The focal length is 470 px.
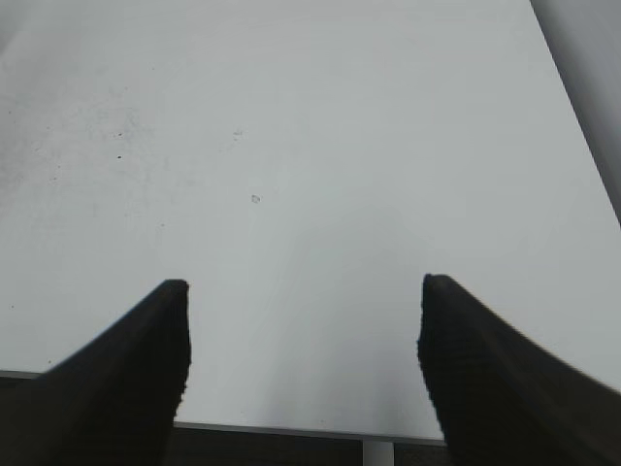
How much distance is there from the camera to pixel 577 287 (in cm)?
37.1

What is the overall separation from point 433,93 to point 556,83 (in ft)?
0.456

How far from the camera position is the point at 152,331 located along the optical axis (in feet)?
0.306

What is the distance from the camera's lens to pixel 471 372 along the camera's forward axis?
89 mm

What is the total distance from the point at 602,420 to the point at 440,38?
0.563 metres

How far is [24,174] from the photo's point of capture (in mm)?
420

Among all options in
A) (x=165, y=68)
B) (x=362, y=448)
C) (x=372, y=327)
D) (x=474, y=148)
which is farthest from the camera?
(x=165, y=68)

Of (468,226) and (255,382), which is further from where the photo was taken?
(468,226)

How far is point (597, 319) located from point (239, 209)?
0.290 metres

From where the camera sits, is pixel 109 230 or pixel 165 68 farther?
pixel 165 68

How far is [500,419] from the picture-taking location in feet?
0.252

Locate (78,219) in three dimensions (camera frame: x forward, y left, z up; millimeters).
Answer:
(393, 193, -4)

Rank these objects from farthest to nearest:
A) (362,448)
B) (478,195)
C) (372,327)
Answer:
(478,195), (372,327), (362,448)

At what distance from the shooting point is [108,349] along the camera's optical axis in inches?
3.36

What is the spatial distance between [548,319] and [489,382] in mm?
313

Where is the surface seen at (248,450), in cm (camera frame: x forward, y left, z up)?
(30.9, 4.1, -15.2)

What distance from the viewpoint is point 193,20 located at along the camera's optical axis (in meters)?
0.565

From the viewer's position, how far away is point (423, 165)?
17.47 inches

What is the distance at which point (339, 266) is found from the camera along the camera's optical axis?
376 mm

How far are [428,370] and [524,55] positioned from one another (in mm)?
531

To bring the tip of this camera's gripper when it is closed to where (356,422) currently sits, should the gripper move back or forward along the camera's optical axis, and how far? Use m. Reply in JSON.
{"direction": "forward", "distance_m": 0.188}

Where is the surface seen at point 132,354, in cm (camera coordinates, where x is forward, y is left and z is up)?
(8.4, 3.2, -2.5)

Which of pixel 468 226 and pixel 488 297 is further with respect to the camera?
pixel 468 226

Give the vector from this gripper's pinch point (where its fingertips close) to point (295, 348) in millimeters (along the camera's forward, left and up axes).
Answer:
(215, 11, -68)

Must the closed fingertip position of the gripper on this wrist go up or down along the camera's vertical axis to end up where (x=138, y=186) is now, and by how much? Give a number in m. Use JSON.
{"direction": "up", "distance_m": 0.050}

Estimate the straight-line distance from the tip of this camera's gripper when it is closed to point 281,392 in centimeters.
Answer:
21.9
